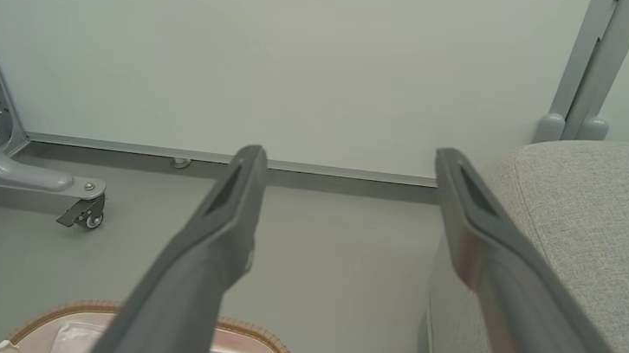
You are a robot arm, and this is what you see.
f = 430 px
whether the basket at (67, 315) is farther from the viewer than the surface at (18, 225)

No.

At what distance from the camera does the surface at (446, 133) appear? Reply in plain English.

I'd say 72.2 centimeters.

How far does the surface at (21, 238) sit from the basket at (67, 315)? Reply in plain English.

It's about 36.6 centimeters.

